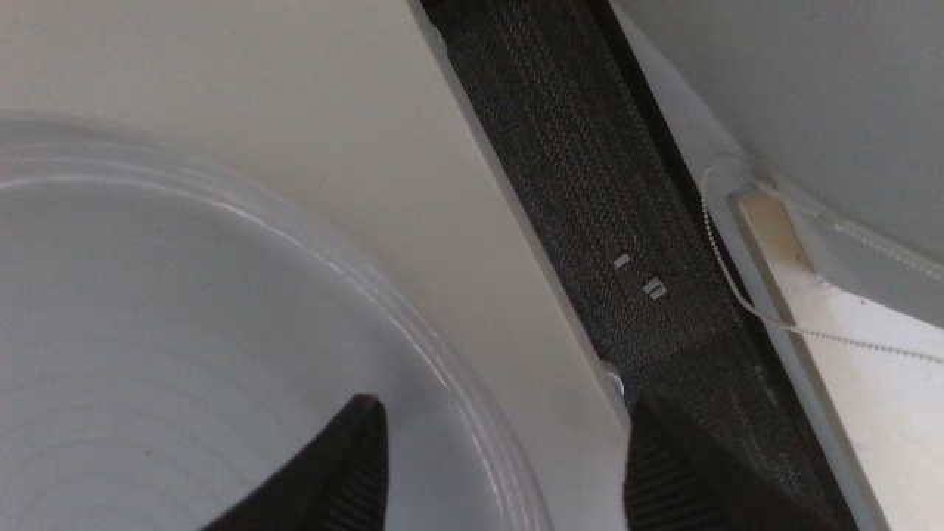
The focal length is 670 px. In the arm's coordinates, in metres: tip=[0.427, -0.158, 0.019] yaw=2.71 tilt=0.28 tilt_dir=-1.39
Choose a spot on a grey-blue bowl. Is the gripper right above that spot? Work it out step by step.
Grey-blue bowl: at (164, 354)
Going straight down, the gripper lands at: (519, 407)
Offset right in the image ≈ -0.078 m
Offset up in the image ≈ 0.007 m
Image right, in the arm's axes = (cos(yaw), sin(yaw)) = (cos(2.71), sin(2.71)) = (-0.908, 0.418)
Image up, in the arm's axes = (-sin(yaw), cos(yaw)) = (-0.418, -0.908)
Move = offset right × image right + offset up × image up = -0.078 × (-0.908, 0.418) + 0.007 × (-0.418, -0.908) = (0.068, -0.039) m
New position = tip + move = (0.427, -0.158) + (0.068, -0.039) = (0.495, -0.197) m
Distance to move = √(0.068² + (-0.039)²) = 0.078 m
Lined up (within 0.02 m)? 0.078 ≥ 0.02, so no
